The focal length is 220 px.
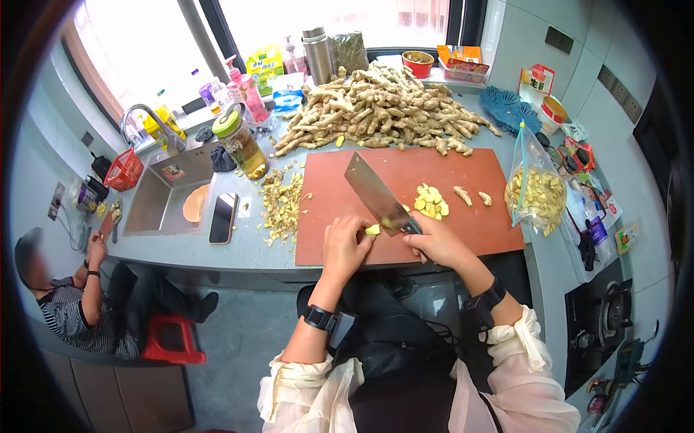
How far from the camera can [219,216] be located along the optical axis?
1.769 feet

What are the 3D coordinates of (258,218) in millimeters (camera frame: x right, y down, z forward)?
(-225, 18, 526)

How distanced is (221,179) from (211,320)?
44.27 inches

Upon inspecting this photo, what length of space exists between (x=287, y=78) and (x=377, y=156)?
472 mm

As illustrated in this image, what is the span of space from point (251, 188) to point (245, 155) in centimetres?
10.7

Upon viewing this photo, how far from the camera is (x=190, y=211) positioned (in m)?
0.781

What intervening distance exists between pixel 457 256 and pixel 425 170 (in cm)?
26.4

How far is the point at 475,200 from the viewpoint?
0.460 m

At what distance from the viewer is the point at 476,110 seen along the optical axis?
0.688 metres

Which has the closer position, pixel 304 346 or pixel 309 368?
pixel 309 368

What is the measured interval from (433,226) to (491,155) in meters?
0.362

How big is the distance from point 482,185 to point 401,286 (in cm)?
75.2

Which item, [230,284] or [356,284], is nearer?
[356,284]

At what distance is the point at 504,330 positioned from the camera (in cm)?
25.7

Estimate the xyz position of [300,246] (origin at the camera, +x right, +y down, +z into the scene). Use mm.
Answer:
(-102, 74, 468)

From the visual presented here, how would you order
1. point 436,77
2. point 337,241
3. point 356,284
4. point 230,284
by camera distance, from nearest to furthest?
point 337,241 → point 356,284 → point 436,77 → point 230,284

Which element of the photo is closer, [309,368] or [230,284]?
[309,368]

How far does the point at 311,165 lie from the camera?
0.567 meters

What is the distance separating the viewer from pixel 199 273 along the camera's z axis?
1235mm

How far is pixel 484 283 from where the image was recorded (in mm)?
299

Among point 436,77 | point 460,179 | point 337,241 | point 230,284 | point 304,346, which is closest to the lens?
point 304,346

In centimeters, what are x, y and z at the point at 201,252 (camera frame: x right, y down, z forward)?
(-40.0, 11.2, 50.1)

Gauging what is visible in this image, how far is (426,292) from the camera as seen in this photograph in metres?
1.078
